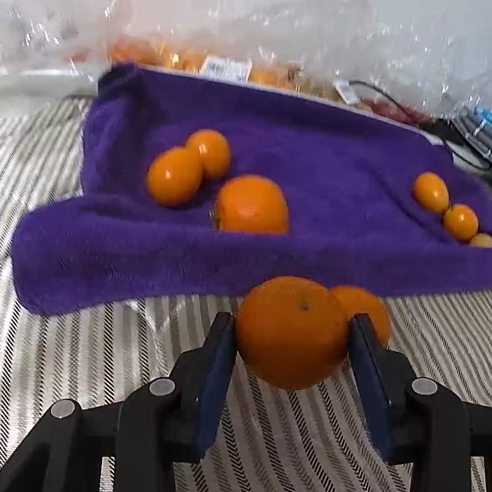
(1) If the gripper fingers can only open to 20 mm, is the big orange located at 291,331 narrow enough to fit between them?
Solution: No.
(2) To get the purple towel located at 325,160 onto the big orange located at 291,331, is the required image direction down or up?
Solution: Down.
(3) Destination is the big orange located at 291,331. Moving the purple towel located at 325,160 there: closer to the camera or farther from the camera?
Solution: Closer.
